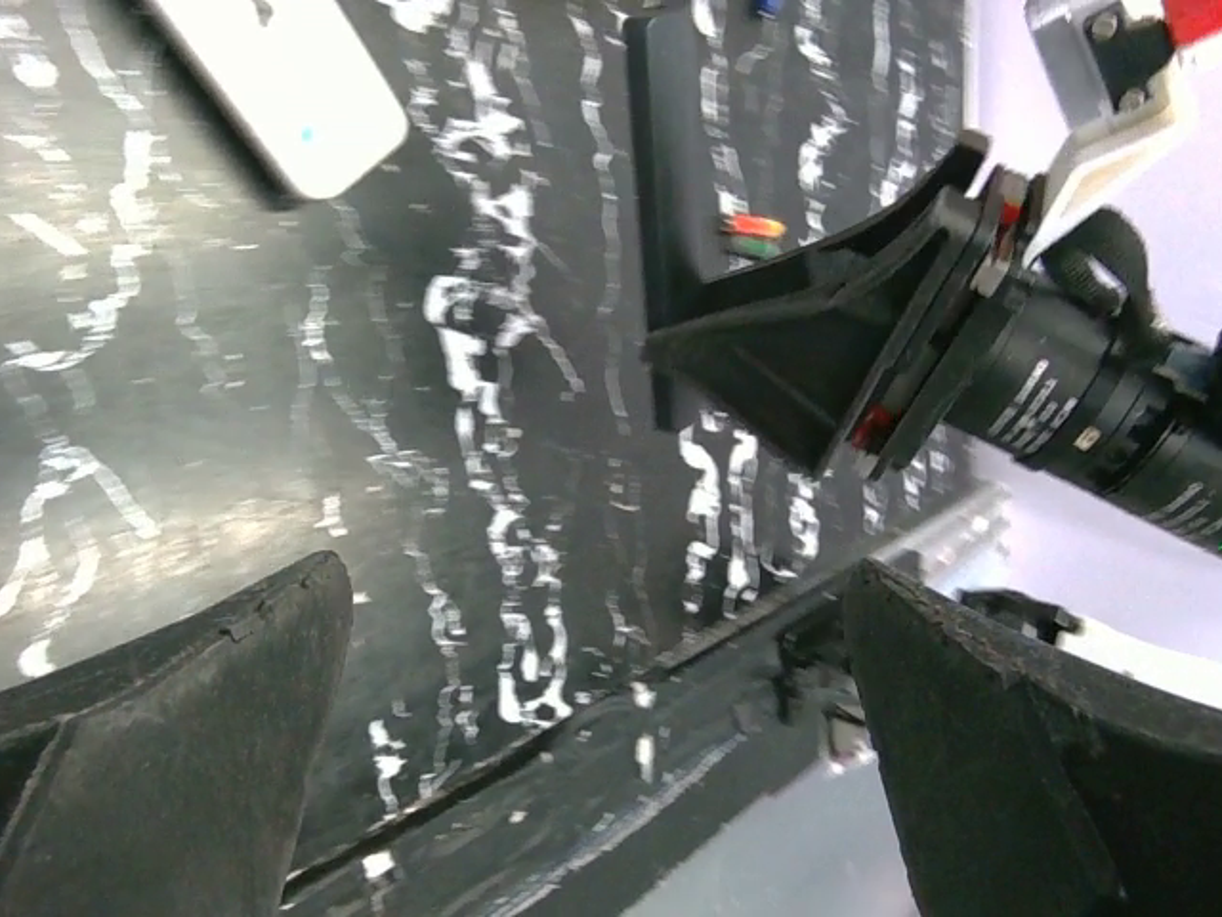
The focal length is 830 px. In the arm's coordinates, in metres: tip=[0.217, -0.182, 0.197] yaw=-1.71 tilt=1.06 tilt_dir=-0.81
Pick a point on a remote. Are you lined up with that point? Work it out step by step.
Remote: pixel (275, 52)
Where the gripper would land if it went straight down: (191, 472)
Error right in the image ≈ 0.023 m
Error up in the image ≈ 0.132 m
Image right, in the arm's axes = (cos(yaw), sin(yaw)) = (cos(-1.71), sin(-1.71)) = (-0.139, -0.990)
Image up, in the arm's axes = (-sin(yaw), cos(yaw)) = (0.990, -0.139)
Move = error right × image right + error up × image up = 0.023 × (-0.139, -0.990) + 0.132 × (0.990, -0.139) = (0.127, -0.041) m
New position = tip + move = (0.217, -0.182) + (0.127, -0.041) = (0.344, -0.223) m
Length of the move = √(0.127² + (-0.041)²) = 0.133 m
Lined up (within 0.02 m)? 0.133 ≥ 0.02, so no
